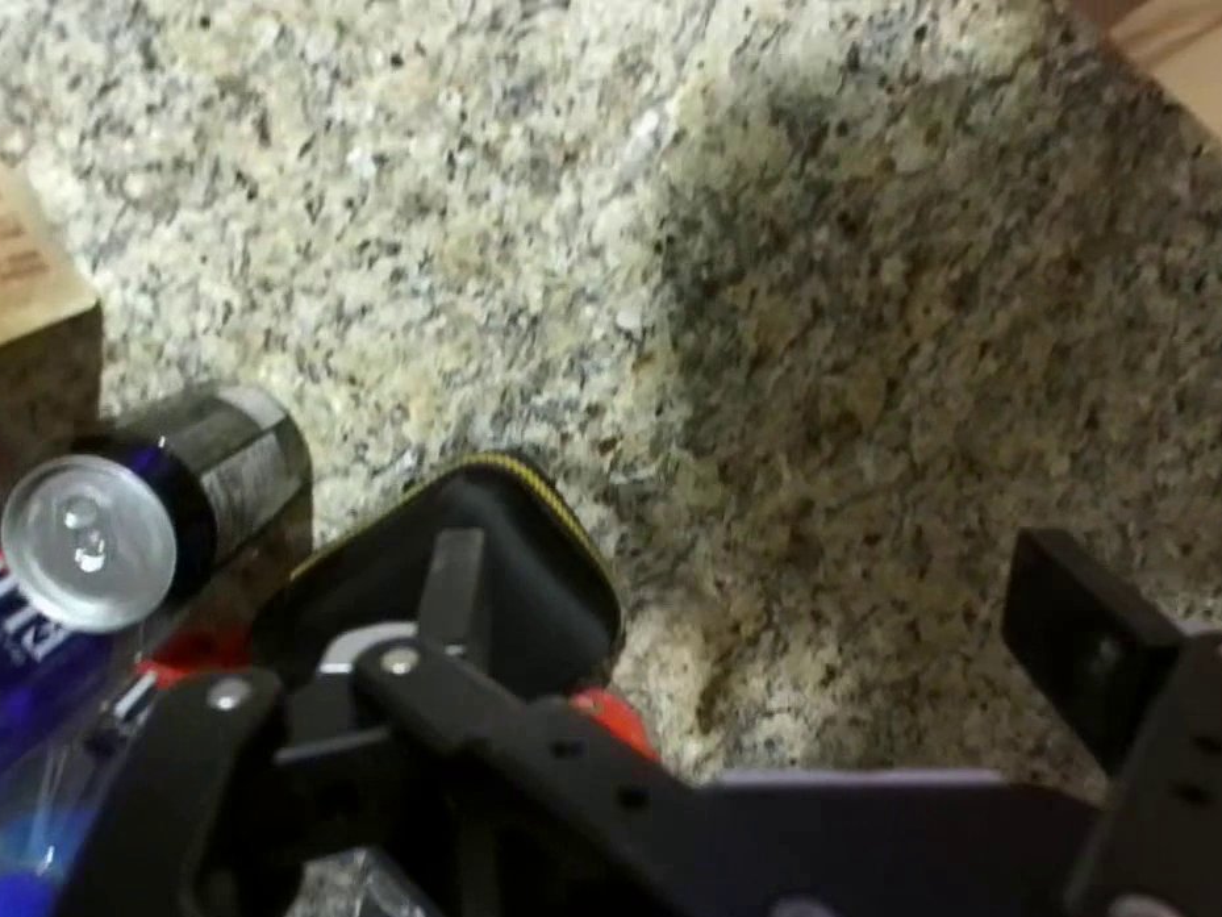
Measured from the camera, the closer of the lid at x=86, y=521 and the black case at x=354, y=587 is the lid.
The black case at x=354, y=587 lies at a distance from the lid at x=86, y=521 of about 12 centimeters.
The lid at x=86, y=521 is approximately 5 centimeters in width.
